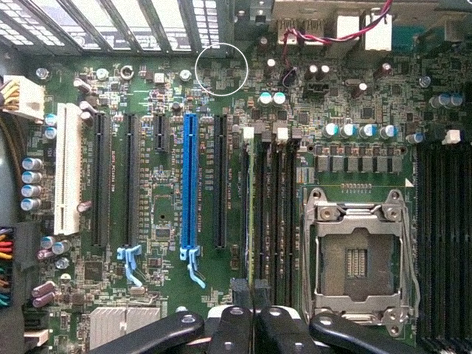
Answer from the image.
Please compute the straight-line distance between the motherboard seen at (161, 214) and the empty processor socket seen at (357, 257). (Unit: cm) Straight line: 14.0 cm.
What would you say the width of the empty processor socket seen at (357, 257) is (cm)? I'd put it at 4.7 cm.
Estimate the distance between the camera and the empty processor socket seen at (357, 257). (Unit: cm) The empty processor socket seen at (357, 257) sits about 20.2 cm away.
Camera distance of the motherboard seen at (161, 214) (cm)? It's roughly 20.4 cm from the lens.
